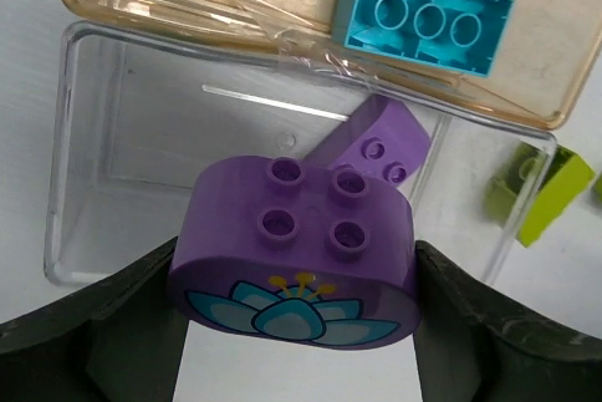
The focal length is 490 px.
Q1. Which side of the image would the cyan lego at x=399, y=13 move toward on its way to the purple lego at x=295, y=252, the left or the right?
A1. Left

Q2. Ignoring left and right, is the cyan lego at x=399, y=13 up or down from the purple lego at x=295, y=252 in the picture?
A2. Up

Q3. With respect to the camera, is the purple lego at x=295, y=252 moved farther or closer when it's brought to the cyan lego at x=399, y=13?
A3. Farther

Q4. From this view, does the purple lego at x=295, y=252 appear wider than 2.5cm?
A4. Yep

